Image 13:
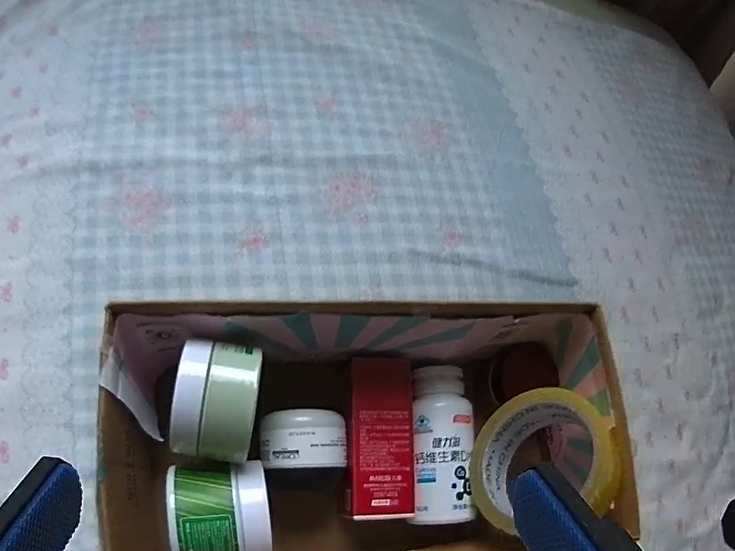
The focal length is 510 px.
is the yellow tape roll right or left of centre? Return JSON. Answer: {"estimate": "right"}
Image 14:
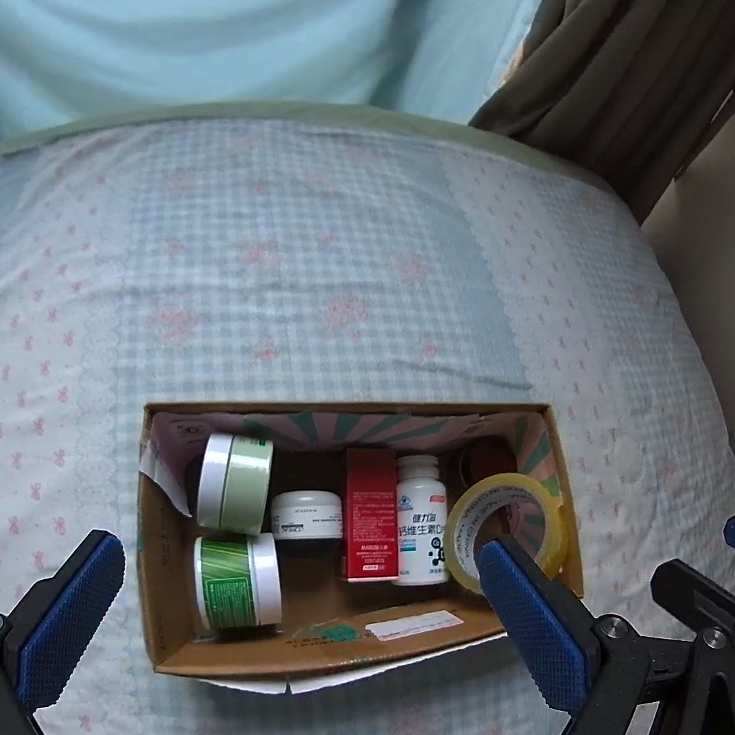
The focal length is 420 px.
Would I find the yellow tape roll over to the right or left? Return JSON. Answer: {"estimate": "right"}
